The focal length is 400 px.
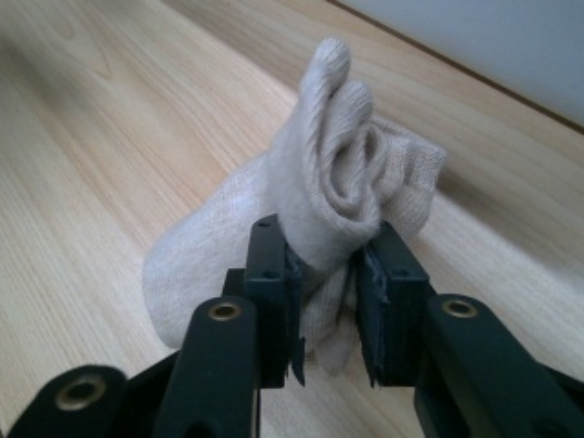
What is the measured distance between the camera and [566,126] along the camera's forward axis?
135mm

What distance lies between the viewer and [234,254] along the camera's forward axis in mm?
92

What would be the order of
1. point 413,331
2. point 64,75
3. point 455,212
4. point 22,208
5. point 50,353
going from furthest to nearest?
1. point 64,75
2. point 22,208
3. point 50,353
4. point 455,212
5. point 413,331

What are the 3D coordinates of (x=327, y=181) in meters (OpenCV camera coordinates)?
(0.007, -0.008, 0.080)

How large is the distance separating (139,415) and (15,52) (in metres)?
0.260

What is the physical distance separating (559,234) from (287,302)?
0.097 metres

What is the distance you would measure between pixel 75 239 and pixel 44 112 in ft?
0.272

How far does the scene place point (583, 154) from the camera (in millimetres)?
130

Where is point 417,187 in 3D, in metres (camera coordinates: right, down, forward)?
(0.029, -0.007, 0.093)

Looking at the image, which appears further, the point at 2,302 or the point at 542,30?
the point at 2,302

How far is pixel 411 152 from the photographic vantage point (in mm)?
90

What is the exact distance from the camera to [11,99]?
217 millimetres

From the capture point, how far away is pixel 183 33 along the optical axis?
0.200m

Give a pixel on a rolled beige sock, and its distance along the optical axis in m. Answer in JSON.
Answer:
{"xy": [311, 227], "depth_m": 0.079}

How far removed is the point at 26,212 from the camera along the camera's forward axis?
18.4 cm

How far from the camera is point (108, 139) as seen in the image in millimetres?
187

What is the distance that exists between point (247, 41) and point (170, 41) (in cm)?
4.4

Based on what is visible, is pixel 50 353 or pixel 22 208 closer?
pixel 50 353
